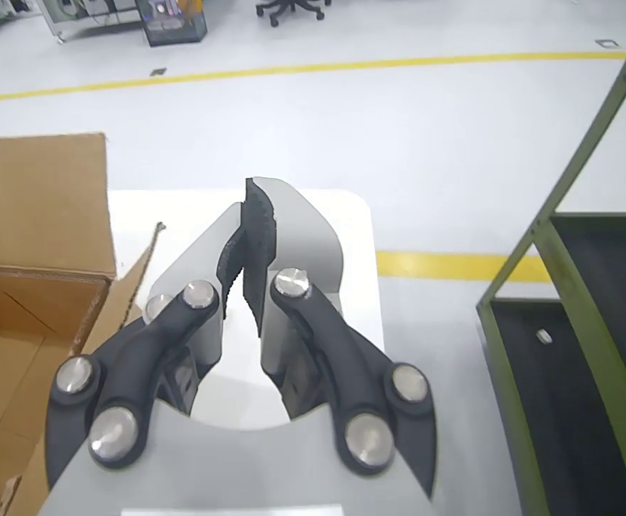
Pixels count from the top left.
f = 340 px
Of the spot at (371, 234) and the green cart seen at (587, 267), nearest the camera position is the spot at (371, 234).
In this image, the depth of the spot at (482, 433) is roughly 0.91 m.
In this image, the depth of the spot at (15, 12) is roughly 3.19 m.
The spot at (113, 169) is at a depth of 1.49 m.
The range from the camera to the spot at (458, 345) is 1.04 m.
